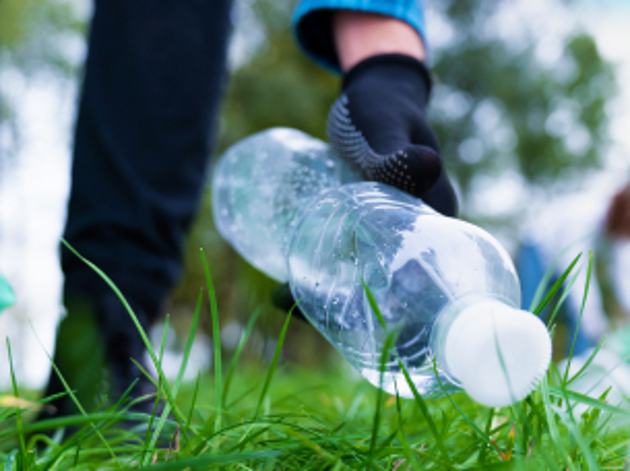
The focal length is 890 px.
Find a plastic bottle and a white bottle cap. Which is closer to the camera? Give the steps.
Plastic bottle: at (383, 261), depth ≈ 32.7 cm
White bottle cap: at (496, 352), depth ≈ 25.3 cm
Depths: 25.3 < 32.7
Closer to the camera: white bottle cap
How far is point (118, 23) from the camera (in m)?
0.407
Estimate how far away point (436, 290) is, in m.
0.300
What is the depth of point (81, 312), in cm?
38.6
